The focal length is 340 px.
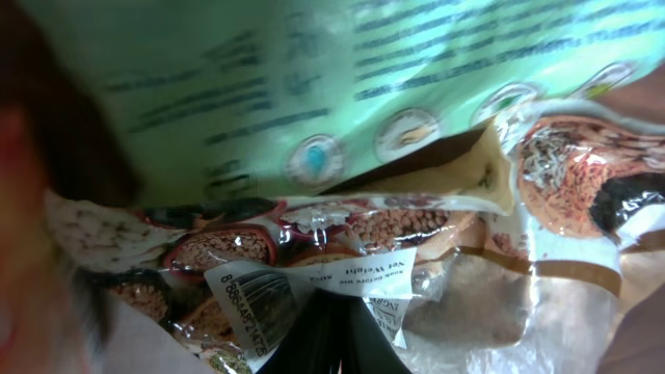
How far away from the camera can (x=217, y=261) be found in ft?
0.303

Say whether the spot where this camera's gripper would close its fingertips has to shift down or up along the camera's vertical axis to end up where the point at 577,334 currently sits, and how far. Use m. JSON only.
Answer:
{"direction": "down", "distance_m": 0.021}

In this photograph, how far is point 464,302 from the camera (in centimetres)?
11.6

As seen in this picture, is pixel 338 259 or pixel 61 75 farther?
pixel 338 259

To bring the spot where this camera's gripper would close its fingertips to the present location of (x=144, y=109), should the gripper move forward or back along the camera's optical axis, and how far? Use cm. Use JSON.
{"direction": "back", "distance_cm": 1.7}

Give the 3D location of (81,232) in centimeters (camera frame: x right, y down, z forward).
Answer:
(-6.2, 1.1, 8.3)

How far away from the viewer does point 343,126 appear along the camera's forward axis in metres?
0.087

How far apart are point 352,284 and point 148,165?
62 mm

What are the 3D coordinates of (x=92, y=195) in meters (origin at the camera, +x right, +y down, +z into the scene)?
(-0.061, 0.002, 0.085)

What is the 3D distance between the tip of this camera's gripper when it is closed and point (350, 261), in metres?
0.014

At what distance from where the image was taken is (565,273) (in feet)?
0.406

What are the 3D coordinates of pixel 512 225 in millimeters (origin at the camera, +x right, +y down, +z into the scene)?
(62, 13, 116)

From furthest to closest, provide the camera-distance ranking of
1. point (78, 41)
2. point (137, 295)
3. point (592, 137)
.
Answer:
point (592, 137) → point (137, 295) → point (78, 41)

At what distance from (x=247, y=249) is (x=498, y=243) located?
8.4cm

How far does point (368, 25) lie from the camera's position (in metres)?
0.079

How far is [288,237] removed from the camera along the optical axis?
9.4 cm

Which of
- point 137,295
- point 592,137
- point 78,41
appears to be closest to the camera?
point 78,41

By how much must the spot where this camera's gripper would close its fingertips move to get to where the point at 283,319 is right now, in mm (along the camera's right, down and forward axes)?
(-14, 4, 3)

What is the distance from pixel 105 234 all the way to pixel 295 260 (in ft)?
0.159

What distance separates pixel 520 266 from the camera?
0.389 ft

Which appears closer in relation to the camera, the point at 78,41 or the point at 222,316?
the point at 78,41

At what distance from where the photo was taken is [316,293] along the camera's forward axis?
0.088 meters

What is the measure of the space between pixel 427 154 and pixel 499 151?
0.026 m

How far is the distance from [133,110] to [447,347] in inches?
4.58

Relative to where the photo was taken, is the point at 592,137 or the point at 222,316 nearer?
the point at 222,316

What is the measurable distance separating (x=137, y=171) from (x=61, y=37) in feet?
0.103

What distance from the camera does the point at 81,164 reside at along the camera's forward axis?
0.081m
